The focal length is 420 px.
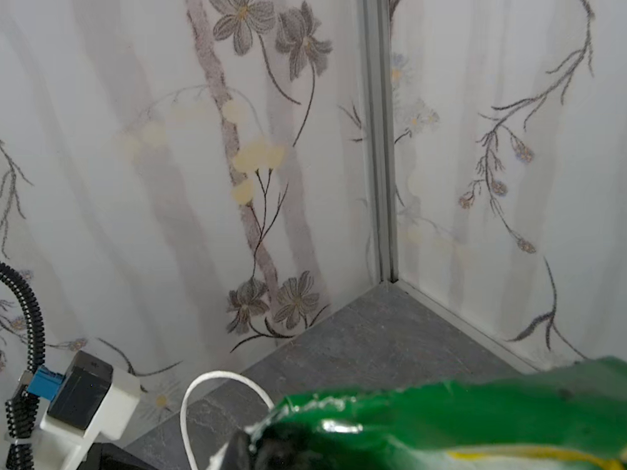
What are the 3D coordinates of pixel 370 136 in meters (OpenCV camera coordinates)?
(0.092, -0.159, 0.739)

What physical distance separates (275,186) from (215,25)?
246 millimetres

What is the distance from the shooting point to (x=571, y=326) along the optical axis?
638mm

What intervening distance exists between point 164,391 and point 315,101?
1.663ft

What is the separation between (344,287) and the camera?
86.4 cm

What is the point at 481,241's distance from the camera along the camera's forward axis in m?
0.697

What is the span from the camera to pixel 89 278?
0.547m

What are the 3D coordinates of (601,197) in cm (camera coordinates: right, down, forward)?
(32.0, -4.1, 53.5)

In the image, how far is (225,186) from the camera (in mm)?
620

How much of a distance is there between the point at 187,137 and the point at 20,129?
20.1cm

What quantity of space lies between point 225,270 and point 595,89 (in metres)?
0.516

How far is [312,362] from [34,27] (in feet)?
1.948

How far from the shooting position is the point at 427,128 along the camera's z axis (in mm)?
682

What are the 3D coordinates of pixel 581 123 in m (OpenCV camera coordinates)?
(0.291, -0.118, 0.517)

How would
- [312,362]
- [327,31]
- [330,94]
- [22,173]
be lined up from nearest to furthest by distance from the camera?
[22,173]
[327,31]
[330,94]
[312,362]

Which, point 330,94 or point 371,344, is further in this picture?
point 371,344

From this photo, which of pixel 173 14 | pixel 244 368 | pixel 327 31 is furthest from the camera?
pixel 244 368

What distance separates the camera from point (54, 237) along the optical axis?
1.634 ft

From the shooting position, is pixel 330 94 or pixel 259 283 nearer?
pixel 330 94

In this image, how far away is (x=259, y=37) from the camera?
56.1 centimetres

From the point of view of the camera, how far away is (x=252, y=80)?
0.581 meters

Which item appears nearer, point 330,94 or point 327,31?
point 327,31

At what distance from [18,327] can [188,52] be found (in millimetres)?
404
